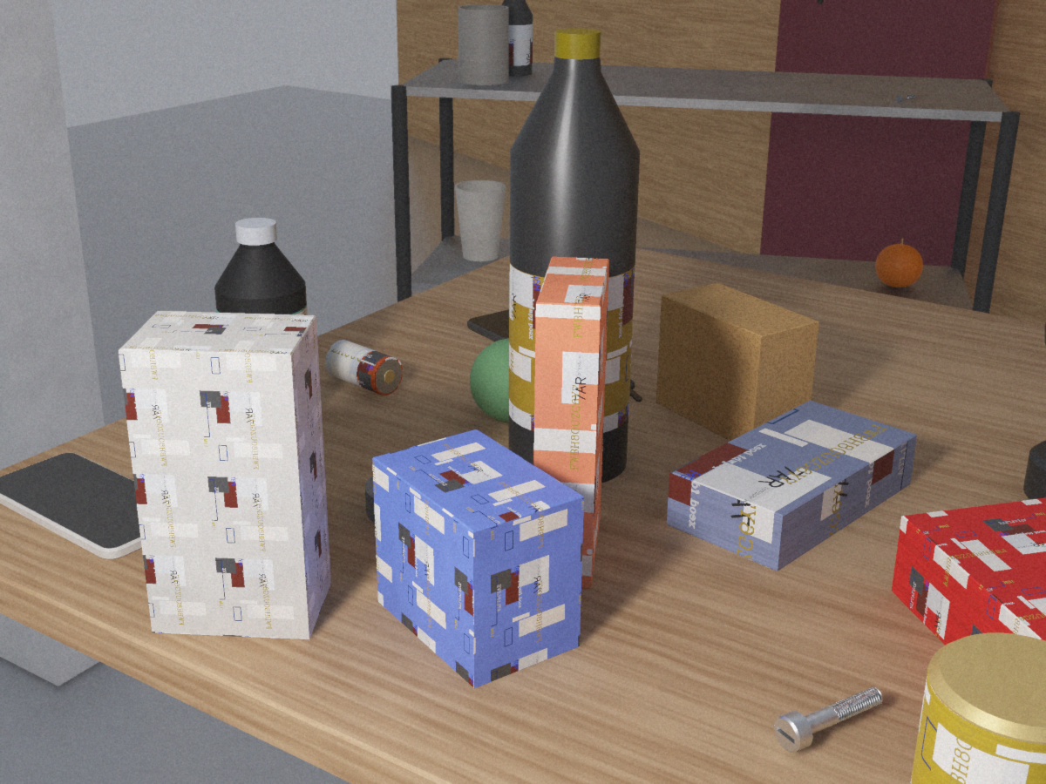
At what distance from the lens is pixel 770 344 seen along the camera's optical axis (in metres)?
0.96

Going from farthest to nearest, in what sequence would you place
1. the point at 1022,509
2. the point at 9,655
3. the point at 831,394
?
the point at 9,655 → the point at 831,394 → the point at 1022,509

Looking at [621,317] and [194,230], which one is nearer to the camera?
[621,317]

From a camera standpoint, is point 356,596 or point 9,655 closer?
point 356,596

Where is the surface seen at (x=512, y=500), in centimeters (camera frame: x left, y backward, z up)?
(0.5, -69.8, -5.8)

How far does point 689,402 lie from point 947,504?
219mm

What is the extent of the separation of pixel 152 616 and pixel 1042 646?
476mm

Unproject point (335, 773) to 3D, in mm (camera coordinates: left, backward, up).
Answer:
(98, -679, -199)

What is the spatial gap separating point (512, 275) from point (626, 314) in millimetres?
84

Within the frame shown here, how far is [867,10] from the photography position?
10.258ft

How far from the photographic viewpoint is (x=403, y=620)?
0.76 m

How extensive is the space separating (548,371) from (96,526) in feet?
1.07

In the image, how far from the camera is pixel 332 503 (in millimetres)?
902

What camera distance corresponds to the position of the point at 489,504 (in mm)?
693

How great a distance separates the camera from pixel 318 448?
2.471 ft

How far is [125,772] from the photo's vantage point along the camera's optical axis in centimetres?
176.4

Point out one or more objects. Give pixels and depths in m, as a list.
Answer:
- box [790,483]: 0.846 m

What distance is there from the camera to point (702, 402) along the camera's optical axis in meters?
1.02
